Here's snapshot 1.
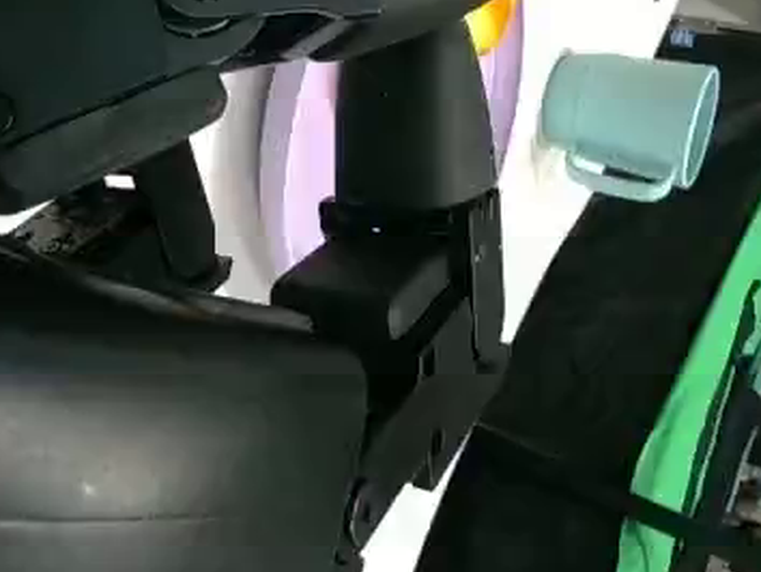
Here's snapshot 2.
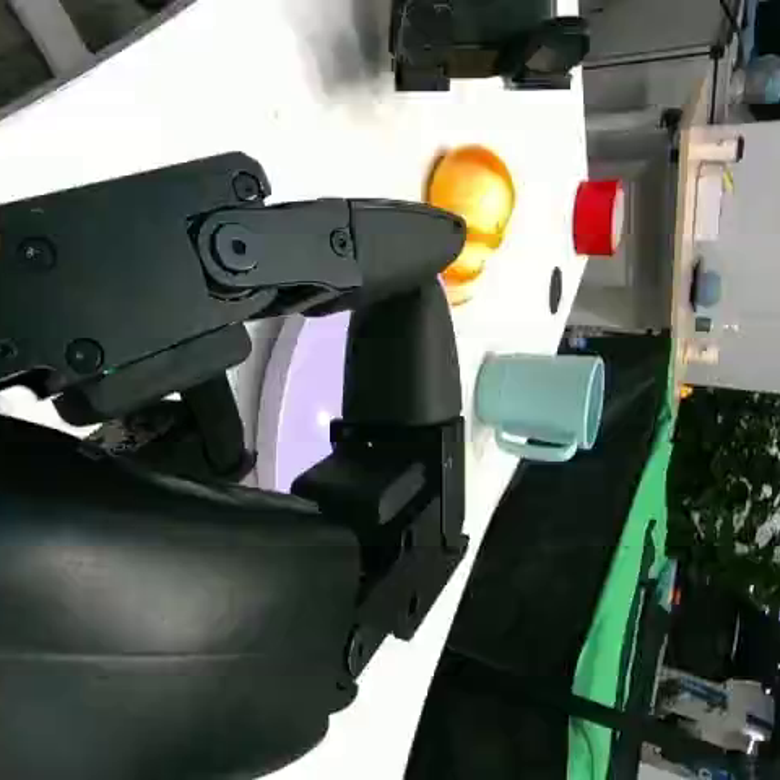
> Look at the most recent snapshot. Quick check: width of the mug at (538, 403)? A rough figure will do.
A gripper closing on the mug at (538, 403) needs an opening of about 0.11 m.
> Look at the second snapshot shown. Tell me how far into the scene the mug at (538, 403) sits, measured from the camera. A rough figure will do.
The camera depth at the mug at (538, 403) is 0.52 m.
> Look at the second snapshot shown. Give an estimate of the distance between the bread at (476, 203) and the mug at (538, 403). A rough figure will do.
The 3D distance between the bread at (476, 203) and the mug at (538, 403) comes to 0.18 m.
